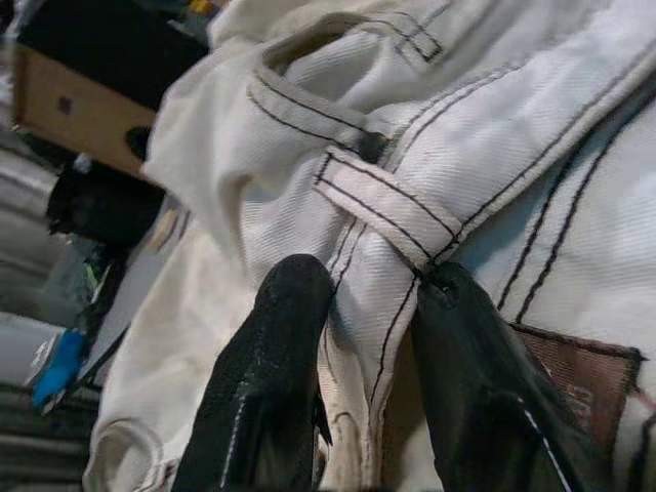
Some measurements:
Q1. Please compare the spot at pixel (x=504, y=47) and the stitched waistband at (x=493, y=133) and say which is nearer to the camera.
A1. the stitched waistband at (x=493, y=133)

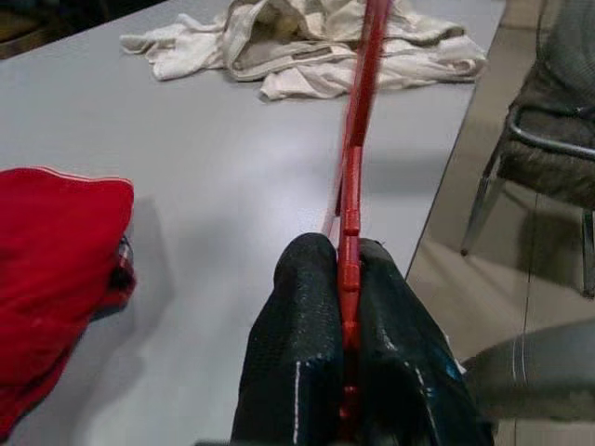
Q2. Please compare the spot at pixel (x=416, y=98) and the spot at pixel (x=359, y=319) and say which is nearer to the camera.
A2. the spot at pixel (x=359, y=319)

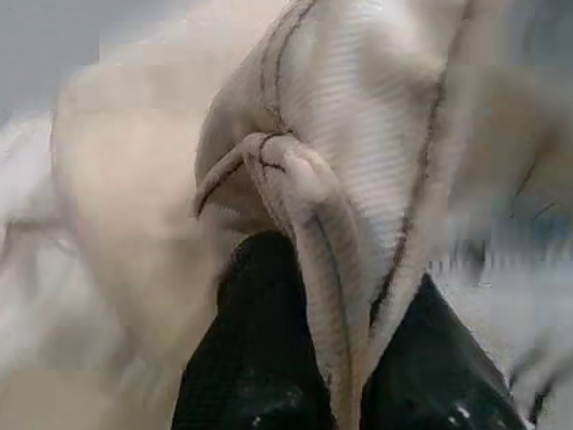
Q3. Please compare the spot at pixel (x=223, y=189) and the white garment at (x=384, y=55) and say which is nearer to the camera.
A3. the white garment at (x=384, y=55)

